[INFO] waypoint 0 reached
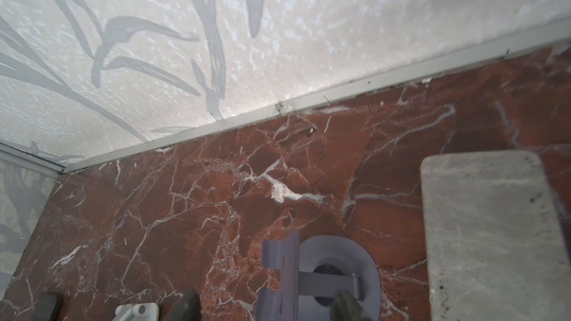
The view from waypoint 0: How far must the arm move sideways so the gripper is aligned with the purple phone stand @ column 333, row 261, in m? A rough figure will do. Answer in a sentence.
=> It's 0.06 metres right.
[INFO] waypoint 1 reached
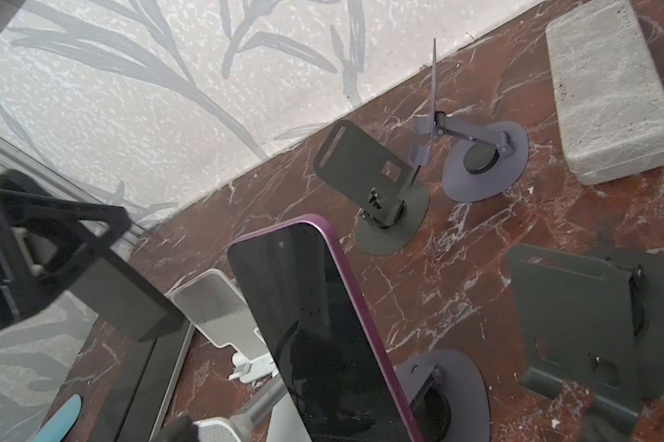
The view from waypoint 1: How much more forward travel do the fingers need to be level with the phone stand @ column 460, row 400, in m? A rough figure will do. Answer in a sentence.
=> I'd say 0.13 metres.
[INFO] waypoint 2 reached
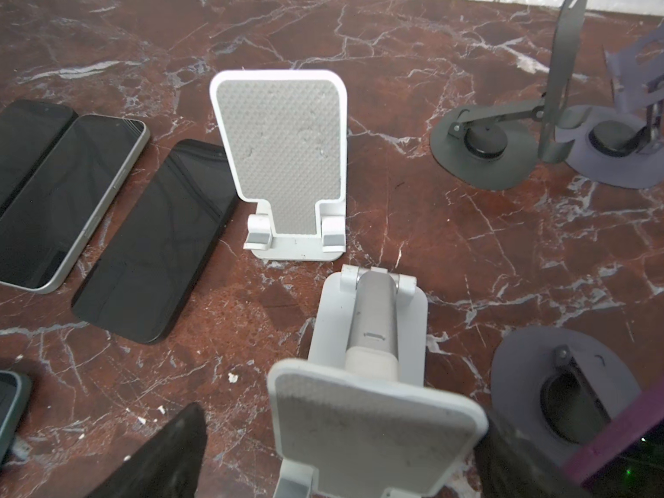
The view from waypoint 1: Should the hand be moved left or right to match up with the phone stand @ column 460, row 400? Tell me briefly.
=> Right, as far as I can tell.
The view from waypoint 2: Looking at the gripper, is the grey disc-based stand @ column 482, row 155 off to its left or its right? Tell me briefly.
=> Right for the grey disc-based stand @ column 482, row 155.
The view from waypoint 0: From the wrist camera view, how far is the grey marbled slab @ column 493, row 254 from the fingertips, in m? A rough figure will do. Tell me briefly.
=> approx 0.15 metres
